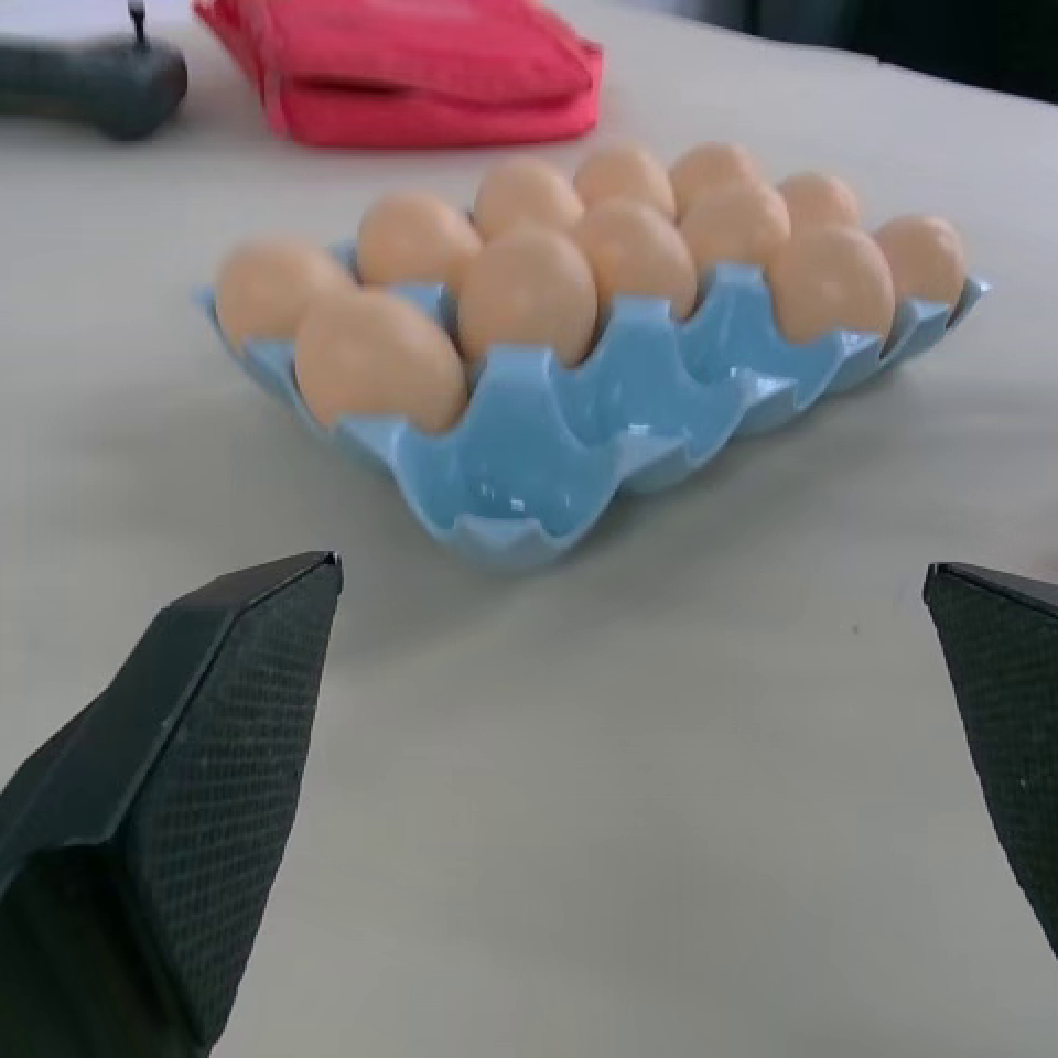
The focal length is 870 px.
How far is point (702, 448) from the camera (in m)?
0.215
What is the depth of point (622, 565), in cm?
21.5
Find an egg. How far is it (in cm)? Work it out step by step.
Position in the image: (527, 287)
Endpoints: (462, 292), (596, 298)
Size in the image = √((596 − 462)² + (298 − 292)²) = 134 px
Actual size ≈ 3.5 cm
Distance = focal length × actual size ÷ size in the image = 870 × 3.5 ÷ 134 = 22.7 cm
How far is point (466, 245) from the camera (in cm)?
24.0
